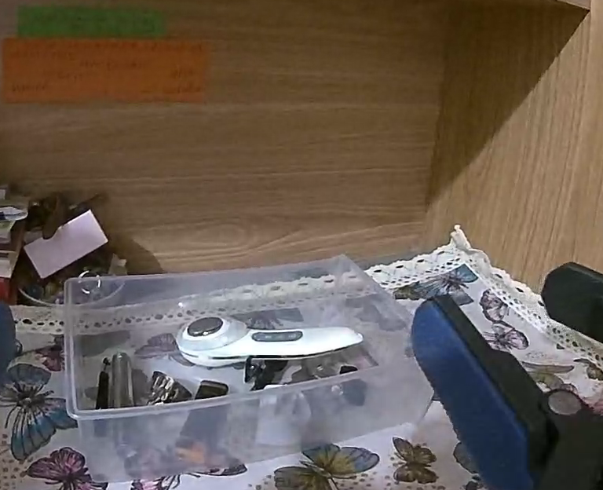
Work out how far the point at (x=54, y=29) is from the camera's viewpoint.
The camera sees the point at (x=54, y=29) at a depth of 36.9cm.
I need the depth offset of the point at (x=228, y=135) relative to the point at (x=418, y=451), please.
From the camera, the point at (x=228, y=135) is more distant than the point at (x=418, y=451) by 15.6cm.
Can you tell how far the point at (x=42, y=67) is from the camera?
Along the camera's viewing axis, the point at (x=42, y=67) is 38.0cm out.
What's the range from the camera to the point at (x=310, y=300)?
The point at (x=310, y=300) appears at a camera distance of 51.6cm.
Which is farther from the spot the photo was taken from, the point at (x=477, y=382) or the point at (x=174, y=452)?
In this photo, of the point at (x=477, y=382) and the point at (x=174, y=452), the more distant one is the point at (x=174, y=452).
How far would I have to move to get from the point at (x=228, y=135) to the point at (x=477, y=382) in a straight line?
Straight-line distance, the point at (x=228, y=135) to the point at (x=477, y=382): 44.7cm.
